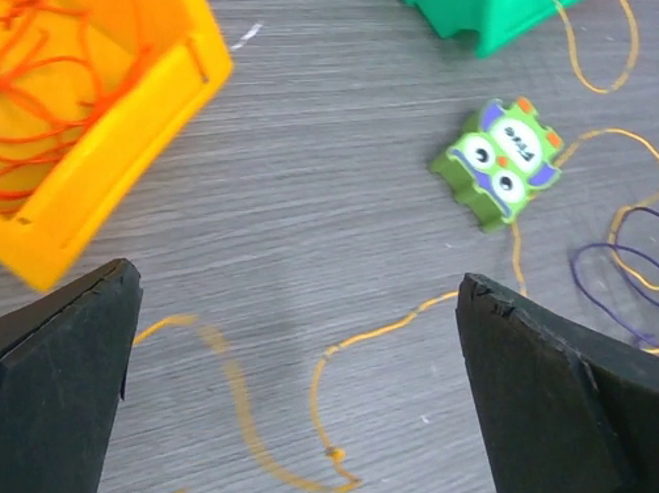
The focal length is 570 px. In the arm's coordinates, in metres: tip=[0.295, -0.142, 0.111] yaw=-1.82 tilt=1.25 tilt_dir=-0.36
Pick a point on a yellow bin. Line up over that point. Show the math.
Yellow bin: at (36, 237)
Spot straight below the gripper: (222, 337)
Offset right in the image ≈ -0.071 m
Offset up in the image ≈ 0.022 m
Image right, in the arm's axes = (cos(yaw), sin(yaw)) = (cos(-1.82), sin(-1.82)) = (-0.247, -0.969)
Image up, in the arm's axes = (-sin(yaw), cos(yaw)) = (0.969, -0.247)
Move = offset right × image right + offset up × image up = -0.071 × (-0.247, -0.969) + 0.022 × (0.969, -0.247) = (0.039, 0.063) m
Target = tip + move = (0.295, -0.142) + (0.039, 0.063) = (0.334, -0.079) m
Length of the move = √(0.039² + 0.063²) = 0.074 m
Already lined up (within 0.02 m)? 0.074 ≥ 0.02, so no
